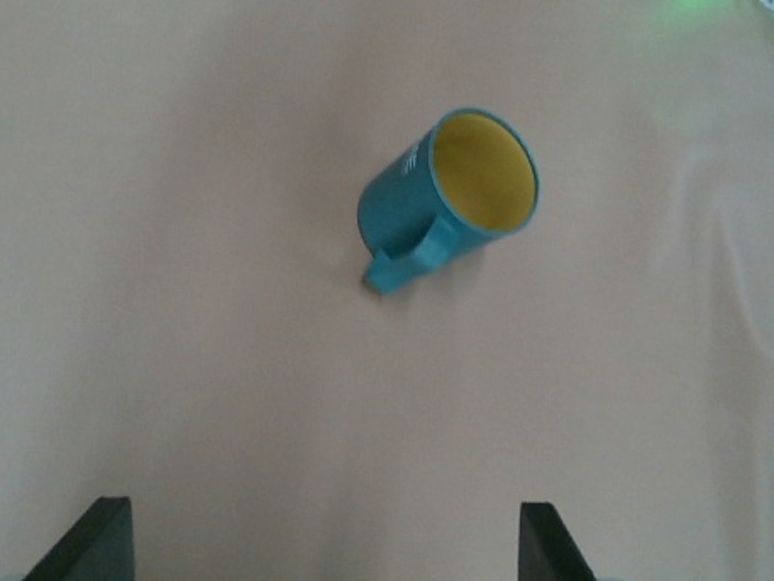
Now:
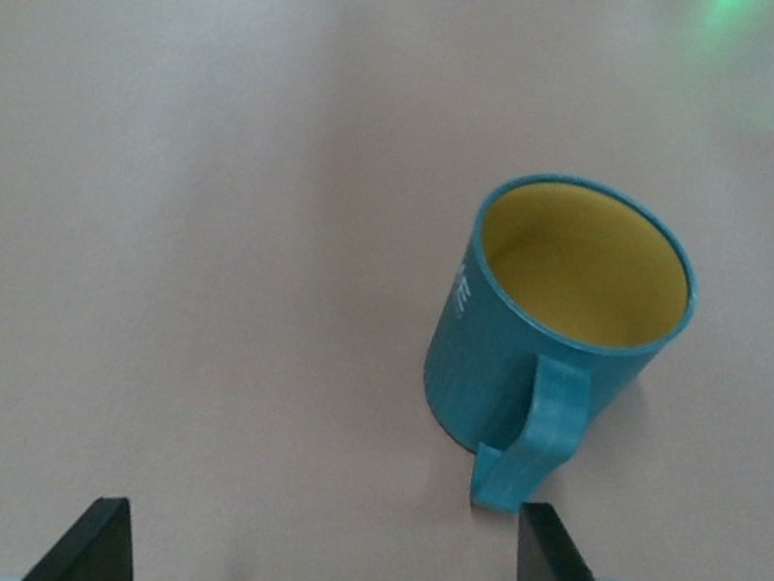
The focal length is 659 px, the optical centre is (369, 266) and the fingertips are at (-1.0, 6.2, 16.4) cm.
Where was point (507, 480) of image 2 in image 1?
[389, 273]
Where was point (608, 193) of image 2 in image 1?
[517, 138]
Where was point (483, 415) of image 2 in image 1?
[390, 234]
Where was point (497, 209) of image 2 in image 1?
[450, 121]
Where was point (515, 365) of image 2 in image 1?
[422, 214]
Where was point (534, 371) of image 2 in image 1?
[431, 222]
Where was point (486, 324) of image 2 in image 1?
[416, 185]
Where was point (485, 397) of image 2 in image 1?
[396, 225]
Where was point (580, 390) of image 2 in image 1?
[450, 241]
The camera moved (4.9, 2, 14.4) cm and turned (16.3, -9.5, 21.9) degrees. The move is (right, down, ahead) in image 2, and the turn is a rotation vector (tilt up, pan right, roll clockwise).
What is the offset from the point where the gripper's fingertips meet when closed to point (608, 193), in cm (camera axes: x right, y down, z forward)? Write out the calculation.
Same point in image 1: (517, 138)
Lens distortion: small
With the camera's turn undone = (517, 138) rotated by (-16.3, 9.5, -21.9) degrees = (604, 254)
Disparity in y = 254 - 193 = 61 px
Pixels from centre = 254 - 266 = -12 px
Depth = (focal length × move down - pixels from centre × move ahead) / disparity = (659 × 2 - (-12) × 14.4) / 61 = (1318 - (-172.8)) / 61 = 1490.8 / 61 = 24.4 cm
Right of the camera = (x - centre x) × depth / focal length = (608 - 369) × 24.4 / 659 = 8.8 cm
Down from the camera = (y - centre y) × depth / focal length = (193 - 266) × 24.4 / 659 = -2.7 cm
From the fingertips = (right, down, depth) - fingertips = (8.8, -2.7, 24.4) - (-1.0, 6.2, 16.4) = (9.8, -8.9, 8.0) cm
Is that point where the fingertips would close? no
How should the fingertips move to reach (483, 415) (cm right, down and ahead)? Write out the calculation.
Same point in image 1: (390, 234)
Lens distortion: small
With the camera's turn undone = (390, 234) rotated by (-16.3, 9.5, -21.9) degrees = (523, 394)
Disparity in x = 523 - 483 = 40 px
Pixels from centre = 523 - 369 = 154 px
Depth = (focal length × move right - pixels from centre × move ahead) / disparity = (659 × 4.9 - 154 × 14.4) / 40 = (3229.1 - 2217.6) / 40 = 1011.5 / 40 = 25.3 cm
Right of the camera = (x - centre x) × depth / focal length = (483 - 369) × 25.3 / 659 = 4.4 cm
Down from the camera = (y - centre y) × depth / focal length = (415 - 266) × 25.3 / 659 = 5.7 cm
From the fingertips = (right, down, depth) - fingertips = (4.4, 5.7, 25.3) - (-1.0, 6.2, 16.4) = (5.4, -0.5, 8.9) cm
Is that point where the fingertips would close? no
